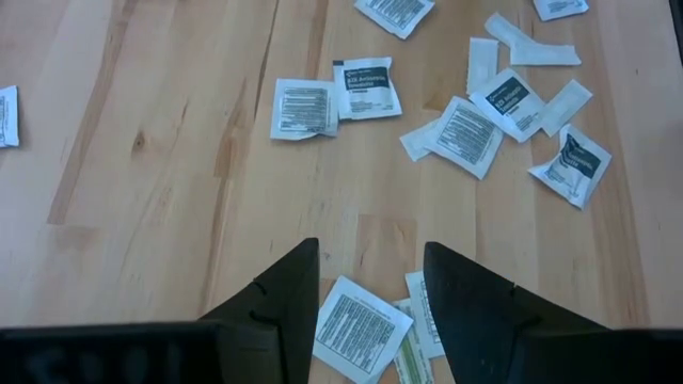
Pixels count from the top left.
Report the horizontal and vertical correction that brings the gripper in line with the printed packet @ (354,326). Left by 0.1 inches, down by 4.2 inches
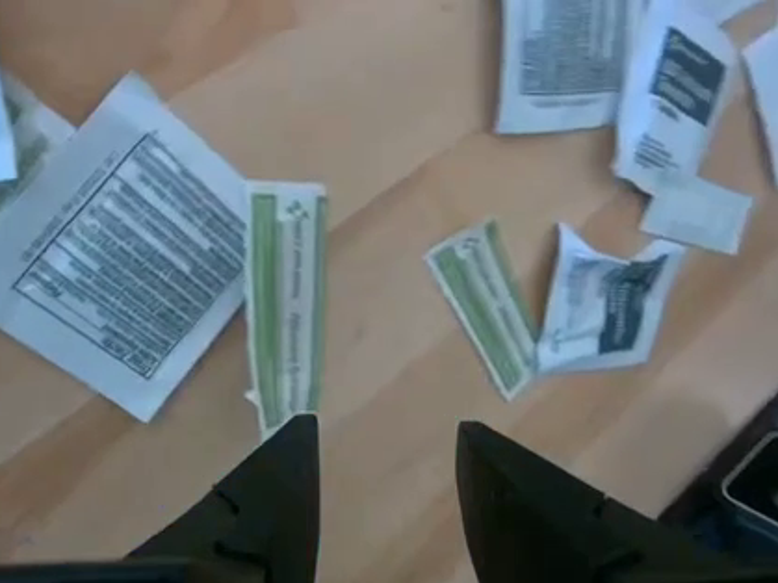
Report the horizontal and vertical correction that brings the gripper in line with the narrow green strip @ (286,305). Left by 0.9 inches, up by 0.5 inches
